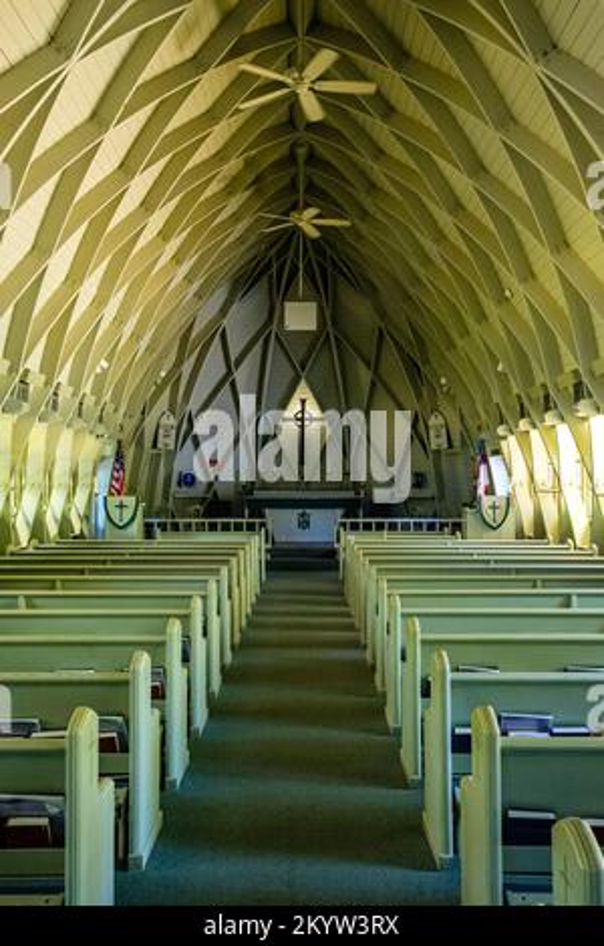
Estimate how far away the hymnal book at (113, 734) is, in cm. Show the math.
Edges: (113, 715), (113, 753)
Real span ~ 21.4 cm
Span in the image = 753 - 715 = 38 px
Focal length ~ 840 px
Depth = focal length * real span / span in the image = 840 * 21.4 / 38 = 473.1 cm
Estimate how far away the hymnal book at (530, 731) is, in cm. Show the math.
Edges: (501, 730), (553, 730)
Real span ~ 28.1 cm
Span in the image = 553 - 501 = 52 px
Depth = focal length * real span / span in the image = 840 * 28.1 / 52 = 453.9 cm
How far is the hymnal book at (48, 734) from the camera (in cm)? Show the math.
Edges: (32, 733), (66, 734)
Real span ~ 17.7 cm
Span in the image = sqrt((66 - 32)**2 + (734 - 733)**2) = 34 px
Depth = focal length * real span / span in the image = 840 * 17.7 / 34 = 437.3 cm
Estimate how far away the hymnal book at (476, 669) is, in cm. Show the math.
Edges: (452, 670), (500, 670)
Real span ~ 31.1 cm
Span in the image = 500 - 452 = 48 px
Depth = focal length * real span / span in the image = 840 * 31.1 / 48 = 544.2 cm
